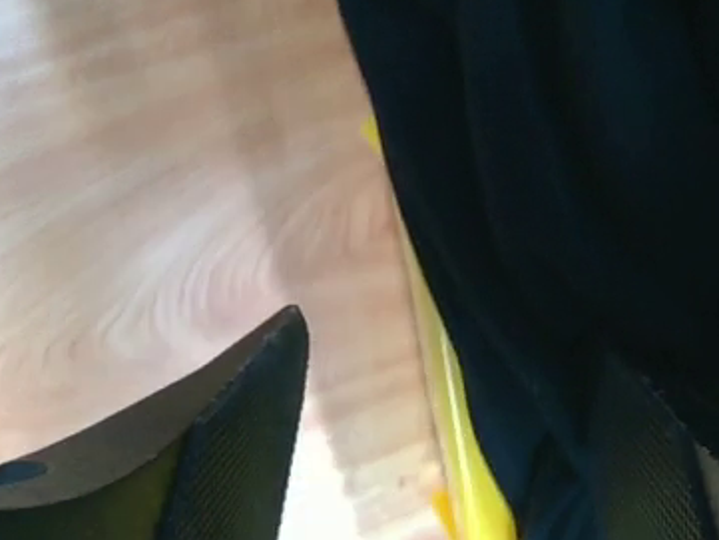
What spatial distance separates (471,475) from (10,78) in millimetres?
121

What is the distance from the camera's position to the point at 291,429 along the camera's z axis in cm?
14.3

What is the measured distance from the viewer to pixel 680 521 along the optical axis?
0.277 ft

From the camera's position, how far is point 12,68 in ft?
0.511

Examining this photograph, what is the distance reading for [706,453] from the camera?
80mm

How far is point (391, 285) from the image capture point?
0.207m

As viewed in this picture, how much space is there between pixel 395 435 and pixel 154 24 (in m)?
0.136

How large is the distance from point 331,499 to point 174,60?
0.141m

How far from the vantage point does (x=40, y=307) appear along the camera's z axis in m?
0.183

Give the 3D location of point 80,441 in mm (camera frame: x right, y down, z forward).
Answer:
(-31, 19, 92)

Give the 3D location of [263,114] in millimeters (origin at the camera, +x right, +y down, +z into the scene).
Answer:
(-21, -34, 174)

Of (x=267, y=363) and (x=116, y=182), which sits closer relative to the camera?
(x=267, y=363)

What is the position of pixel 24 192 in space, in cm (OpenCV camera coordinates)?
(-6.9, -1.6, 16.9)

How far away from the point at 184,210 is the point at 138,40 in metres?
0.039

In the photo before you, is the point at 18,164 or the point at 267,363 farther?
the point at 18,164

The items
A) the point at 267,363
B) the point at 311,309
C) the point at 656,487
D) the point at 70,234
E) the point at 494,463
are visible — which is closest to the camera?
the point at 656,487

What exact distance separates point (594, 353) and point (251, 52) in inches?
3.75

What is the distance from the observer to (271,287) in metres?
0.197

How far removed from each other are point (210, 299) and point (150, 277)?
0.015 meters

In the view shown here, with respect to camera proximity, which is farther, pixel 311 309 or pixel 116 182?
pixel 311 309

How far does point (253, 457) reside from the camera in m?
0.115

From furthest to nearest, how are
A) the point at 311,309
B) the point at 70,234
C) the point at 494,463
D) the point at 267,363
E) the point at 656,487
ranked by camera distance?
1. the point at 311,309
2. the point at 70,234
3. the point at 494,463
4. the point at 267,363
5. the point at 656,487

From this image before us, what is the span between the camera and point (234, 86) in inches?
6.64
